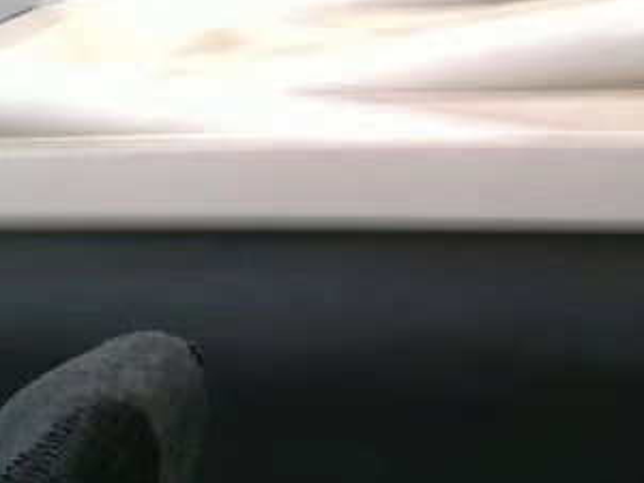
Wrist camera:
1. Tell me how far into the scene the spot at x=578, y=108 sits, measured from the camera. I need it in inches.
13.7 in
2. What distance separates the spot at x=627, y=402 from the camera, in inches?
9.7 in
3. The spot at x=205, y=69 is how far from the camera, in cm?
47.5 cm
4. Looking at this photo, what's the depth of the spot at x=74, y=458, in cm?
7.3 cm
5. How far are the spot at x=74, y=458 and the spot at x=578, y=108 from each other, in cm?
31.1 cm
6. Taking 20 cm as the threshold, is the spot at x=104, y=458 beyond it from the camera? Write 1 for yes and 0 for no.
0
